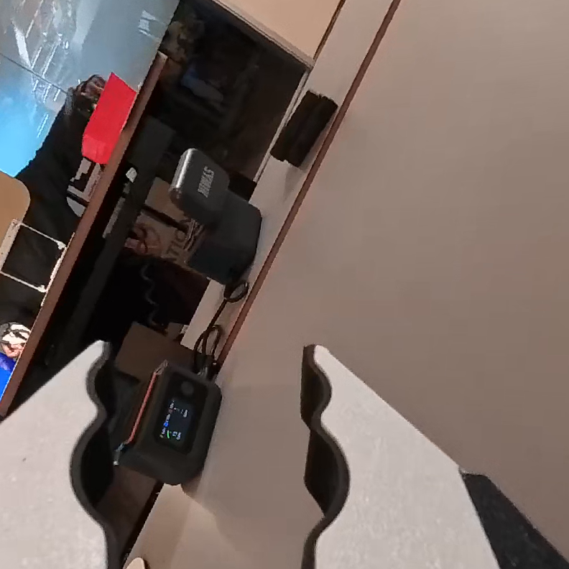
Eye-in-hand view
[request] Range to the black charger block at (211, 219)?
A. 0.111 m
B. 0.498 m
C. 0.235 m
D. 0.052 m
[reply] B. 0.498 m
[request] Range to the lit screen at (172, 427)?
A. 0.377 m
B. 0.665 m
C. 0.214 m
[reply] A. 0.377 m
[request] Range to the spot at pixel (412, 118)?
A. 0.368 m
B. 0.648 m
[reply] A. 0.368 m
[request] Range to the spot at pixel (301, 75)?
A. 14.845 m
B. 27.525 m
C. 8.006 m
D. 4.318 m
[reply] D. 4.318 m
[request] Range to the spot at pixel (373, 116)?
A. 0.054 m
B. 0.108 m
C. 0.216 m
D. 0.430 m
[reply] D. 0.430 m
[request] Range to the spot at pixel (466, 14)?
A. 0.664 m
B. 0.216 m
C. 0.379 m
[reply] C. 0.379 m
